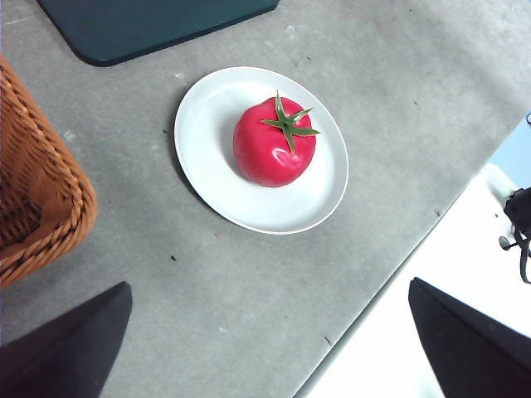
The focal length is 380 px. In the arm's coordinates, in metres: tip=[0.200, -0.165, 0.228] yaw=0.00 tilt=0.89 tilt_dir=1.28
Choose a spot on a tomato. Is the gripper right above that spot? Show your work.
Tomato: at (274, 143)
Where the gripper would land: (186, 352)
Offset right in the picture ≈ 0.051 m
Offset up in the picture ≈ 0.167 m
Picture right, in the arm's axes = (cos(yaw), sin(yaw)) = (cos(0.00), sin(0.00)) = (1.000, 0.000)
Picture up, in the arm's axes = (-sin(yaw), cos(yaw)) = (0.000, 1.000)
Move = offset right · picture right + offset up · picture up = 0.051 · (1.000, 0.000) + 0.167 · (0.000, 1.000) = (0.051, 0.167) m
Target = tip + move = (0.200, -0.165) + (0.051, 0.167) = (0.251, 0.002) m
Length of the move = √(0.051² + 0.167²) = 0.175 m
Lined up (within 0.02 m)? 0.175 ≥ 0.02, so no
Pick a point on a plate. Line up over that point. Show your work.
Plate: at (212, 105)
Where the gripper would land: (186, 352)
Offset right in the picture ≈ 0.001 m
Offset up in the picture ≈ 0.234 m
Picture right, in the arm's axes = (cos(yaw), sin(yaw)) = (cos(0.00), sin(0.00)) = (1.000, 0.000)
Picture up, in the arm's axes = (-sin(yaw), cos(yaw)) = (0.000, 1.000)
Move = offset right · picture right + offset up · picture up = 0.001 · (1.000, 0.000) + 0.234 · (0.000, 1.000) = (0.001, 0.234) m
Target = tip + move = (0.200, -0.165) + (0.001, 0.234) = (0.201, 0.069) m
Length of the move = √(0.001² + 0.234²) = 0.234 m
Already lined up (within 0.02 m)? 0.234 ≥ 0.02, so no
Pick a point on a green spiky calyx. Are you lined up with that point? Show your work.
Green spiky calyx: at (284, 123)
Where the gripper would land: (186, 352)
Offset right in the picture ≈ 0.059 m
Offset up in the picture ≈ 0.186 m
Picture right, in the arm's axes = (cos(yaw), sin(yaw)) = (cos(0.00), sin(0.00)) = (1.000, 0.000)
Picture up, in the arm's axes = (-sin(yaw), cos(yaw)) = (0.000, 1.000)
Move = offset right · picture right + offset up · picture up = 0.059 · (1.000, 0.000) + 0.186 · (0.000, 1.000) = (0.059, 0.186) m
Target = tip + move = (0.200, -0.165) + (0.059, 0.186) = (0.259, 0.021) m
Length of the move = √(0.059² + 0.186²) = 0.195 m
Lined up (within 0.02 m)? 0.195 ≥ 0.02, so no
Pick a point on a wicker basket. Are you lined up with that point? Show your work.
Wicker basket: at (48, 207)
Where the gripper would land: (186, 352)
Offset right in the picture ≈ -0.111 m
Offset up in the picture ≈ 0.088 m
Picture right, in the arm's axes = (cos(yaw), sin(yaw)) = (cos(0.00), sin(0.00)) = (1.000, 0.000)
Picture up, in the arm's axes = (-sin(yaw), cos(yaw)) = (0.000, 1.000)
Move = offset right · picture right + offset up · picture up = -0.111 · (1.000, 0.000) + 0.088 · (0.000, 1.000) = (-0.111, 0.088) m
Target = tip + move = (0.200, -0.165) + (-0.111, 0.088) = (0.089, -0.077) m
Length of the move = √((-0.111)² + 0.088²) = 0.142 m
Lined up (within 0.02 m)? 0.142 ≥ 0.02, so no
